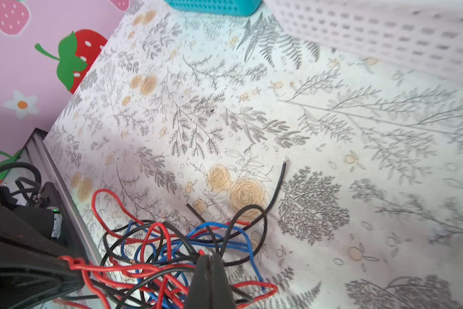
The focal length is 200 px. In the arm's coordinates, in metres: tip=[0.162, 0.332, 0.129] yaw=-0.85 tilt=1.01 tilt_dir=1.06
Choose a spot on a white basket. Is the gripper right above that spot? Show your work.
White basket: at (451, 44)
Where the gripper would land: (268, 261)
Offset right in the image ≈ 0.146 m
Offset up in the image ≈ 0.114 m
Image right, in the arm's axes = (cos(yaw), sin(yaw)) = (cos(-0.85), sin(-0.85)) = (0.660, -0.751)
Image up, in the arm's axes = (-sin(yaw), cos(yaw)) = (0.751, 0.660)
Move = offset right × image right + offset up × image up = 0.146 × (0.660, -0.751) + 0.114 × (0.751, 0.660) = (0.182, -0.034) m
Target = tip + move = (0.162, 0.332) + (0.182, -0.034) = (0.344, 0.298) m
Length of the move = √(0.182² + (-0.034)²) = 0.185 m
Lined up (within 0.02 m)? 0.185 ≥ 0.02, so no
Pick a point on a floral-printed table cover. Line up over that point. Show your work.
Floral-printed table cover: at (204, 98)
Where the gripper would land: (268, 261)
Offset right in the image ≈ -0.061 m
Offset up in the image ≈ 0.191 m
Image right, in the arm's axes = (cos(yaw), sin(yaw)) = (cos(-0.85), sin(-0.85)) = (0.660, -0.751)
Image up, in the arm's axes = (-sin(yaw), cos(yaw)) = (0.751, 0.660)
Move = offset right × image right + offset up × image up = -0.061 × (0.660, -0.751) + 0.191 × (0.751, 0.660) = (0.103, 0.172) m
Target = tip + move = (0.162, 0.332) + (0.103, 0.172) = (0.265, 0.504) m
Length of the move = √(0.103² + 0.172²) = 0.200 m
Lined up to begin with (within 0.02 m)? 0.200 ≥ 0.02, so no
